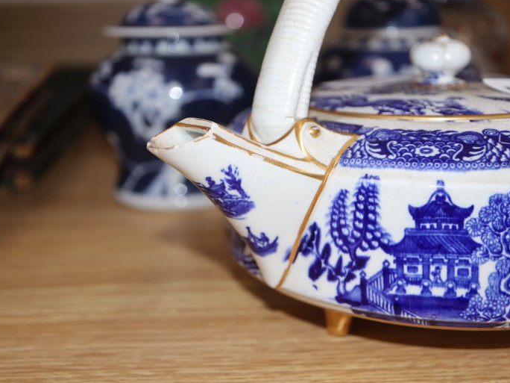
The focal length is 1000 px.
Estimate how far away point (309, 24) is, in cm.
39.2
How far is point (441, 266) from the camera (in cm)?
38.1
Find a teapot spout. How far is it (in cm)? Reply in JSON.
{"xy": [246, 187], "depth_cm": 39.3}
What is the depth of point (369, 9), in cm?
61.8
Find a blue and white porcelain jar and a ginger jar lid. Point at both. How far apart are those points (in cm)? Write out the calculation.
Blue and white porcelain jar: at (378, 36), depth ≈ 61.2 cm
Ginger jar lid: at (391, 13), depth ≈ 60.9 cm
Gap in the image plane ≈ 1.6 cm
Depth gap = 61.2 - 60.9 = 0.3 cm
Distance = √(gap in the image plane² + depth gap²) = √(1.6² + 0.3²) = 1.6 cm
